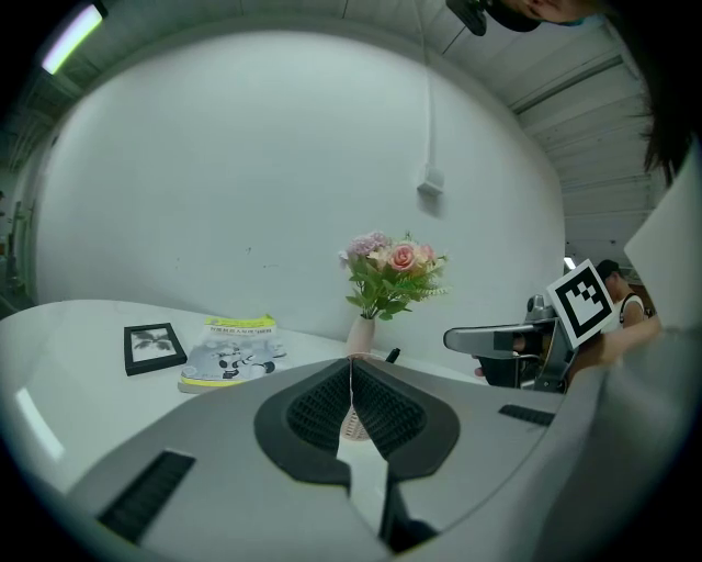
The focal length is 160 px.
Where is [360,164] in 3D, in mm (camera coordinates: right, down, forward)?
(27, -384, 480)

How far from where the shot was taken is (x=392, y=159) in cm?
49.9

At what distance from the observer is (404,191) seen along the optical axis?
520 mm

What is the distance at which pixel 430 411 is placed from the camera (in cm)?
5.2

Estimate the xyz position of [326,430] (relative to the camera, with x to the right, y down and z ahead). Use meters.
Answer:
(-0.014, 0.084, 0.073)

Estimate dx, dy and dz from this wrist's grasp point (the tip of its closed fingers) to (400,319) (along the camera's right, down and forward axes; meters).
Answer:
(0.165, 0.087, 0.455)

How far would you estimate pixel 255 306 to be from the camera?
465mm

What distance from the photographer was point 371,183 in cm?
49.5

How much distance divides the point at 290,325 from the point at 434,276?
1.412 feet

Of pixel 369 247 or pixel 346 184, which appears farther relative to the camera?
pixel 346 184

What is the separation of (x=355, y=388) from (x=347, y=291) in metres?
0.421

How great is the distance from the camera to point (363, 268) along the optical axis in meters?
0.329

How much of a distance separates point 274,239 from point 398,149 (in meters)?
0.535

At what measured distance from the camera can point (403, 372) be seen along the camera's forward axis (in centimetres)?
8.8

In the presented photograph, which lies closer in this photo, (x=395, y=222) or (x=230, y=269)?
(x=230, y=269)

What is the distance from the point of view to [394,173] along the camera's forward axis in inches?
19.92

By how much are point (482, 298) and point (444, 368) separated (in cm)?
42.0

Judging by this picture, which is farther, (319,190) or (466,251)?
(466,251)

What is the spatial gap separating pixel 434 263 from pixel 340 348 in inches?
14.06

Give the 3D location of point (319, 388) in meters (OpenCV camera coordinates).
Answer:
(-0.016, 0.054, 0.075)

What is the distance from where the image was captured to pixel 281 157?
42.8cm

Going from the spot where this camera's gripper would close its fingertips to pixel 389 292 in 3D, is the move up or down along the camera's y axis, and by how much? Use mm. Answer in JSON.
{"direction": "up", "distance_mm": 31}

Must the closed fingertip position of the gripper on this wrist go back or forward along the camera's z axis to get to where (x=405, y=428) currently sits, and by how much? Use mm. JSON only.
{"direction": "back", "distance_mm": 51}

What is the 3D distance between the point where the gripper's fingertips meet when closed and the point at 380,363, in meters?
0.014

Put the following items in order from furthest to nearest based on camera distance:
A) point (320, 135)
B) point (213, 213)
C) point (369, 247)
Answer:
point (320, 135) > point (213, 213) > point (369, 247)

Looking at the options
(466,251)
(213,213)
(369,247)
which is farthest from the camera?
(466,251)

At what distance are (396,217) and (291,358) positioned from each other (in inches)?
20.35
